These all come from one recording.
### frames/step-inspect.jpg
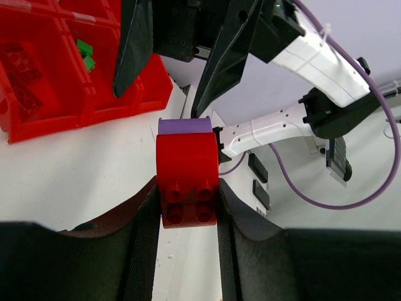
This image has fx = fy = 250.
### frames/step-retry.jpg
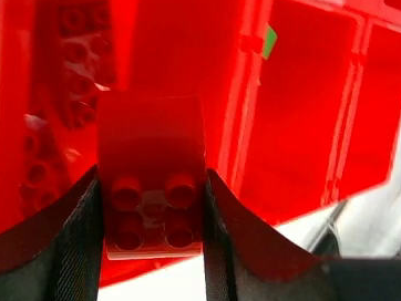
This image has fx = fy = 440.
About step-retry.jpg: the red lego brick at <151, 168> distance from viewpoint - 12.9 cm
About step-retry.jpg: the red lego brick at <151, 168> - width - 3.1 cm
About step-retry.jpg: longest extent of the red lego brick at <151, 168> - 5.3 cm
